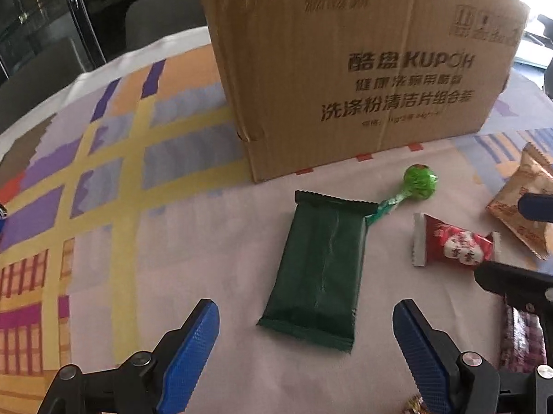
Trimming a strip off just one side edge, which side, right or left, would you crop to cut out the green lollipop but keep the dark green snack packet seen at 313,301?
right
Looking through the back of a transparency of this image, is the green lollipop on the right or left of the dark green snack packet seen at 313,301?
left
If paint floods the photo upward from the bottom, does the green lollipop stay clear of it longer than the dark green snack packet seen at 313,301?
yes
